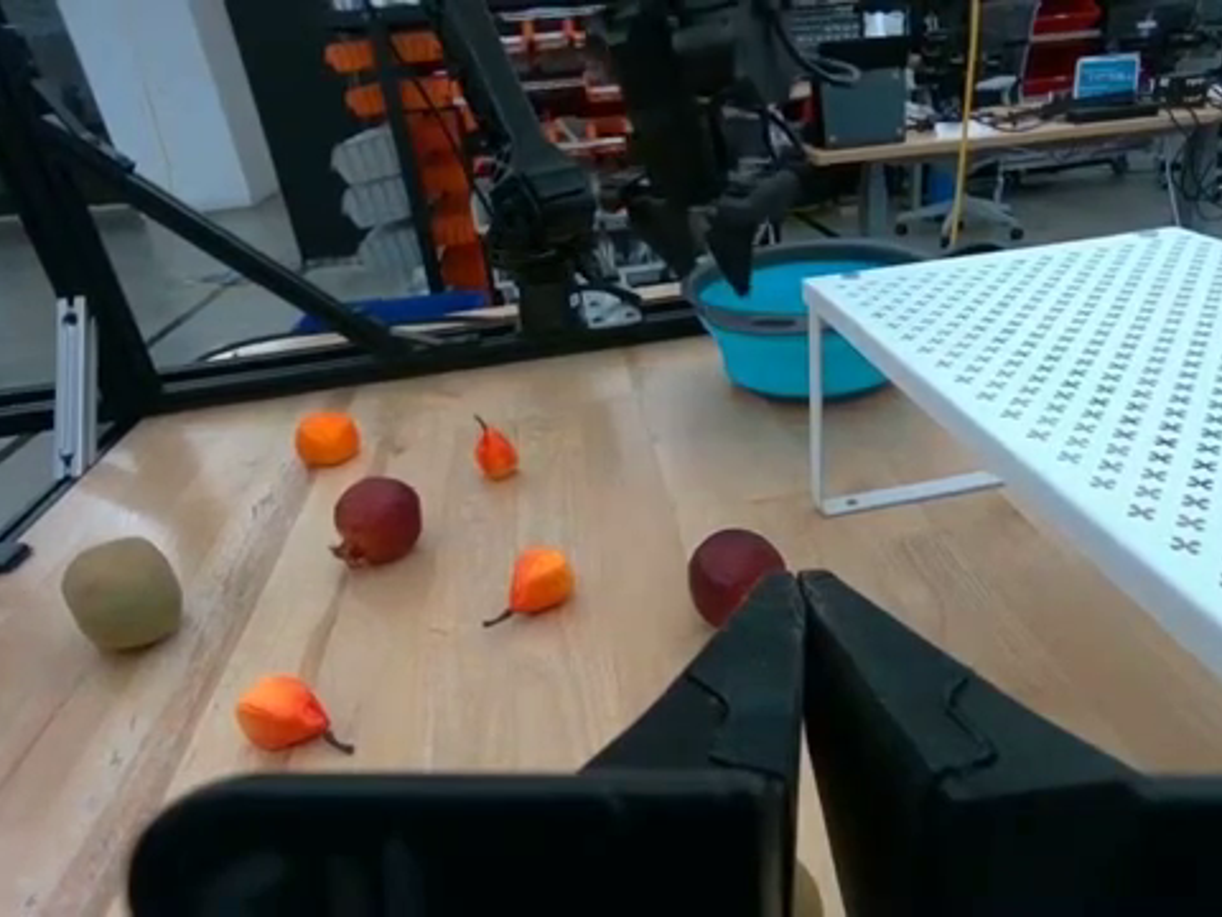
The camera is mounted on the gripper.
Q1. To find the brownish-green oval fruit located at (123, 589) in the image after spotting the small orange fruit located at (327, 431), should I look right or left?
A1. left

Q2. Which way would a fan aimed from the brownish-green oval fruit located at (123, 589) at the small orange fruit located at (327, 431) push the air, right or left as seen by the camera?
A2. right

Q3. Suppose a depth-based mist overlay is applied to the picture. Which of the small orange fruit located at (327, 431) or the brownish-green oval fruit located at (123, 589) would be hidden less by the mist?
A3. the brownish-green oval fruit

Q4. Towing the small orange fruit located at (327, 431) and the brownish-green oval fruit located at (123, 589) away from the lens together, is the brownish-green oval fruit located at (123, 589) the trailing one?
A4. yes

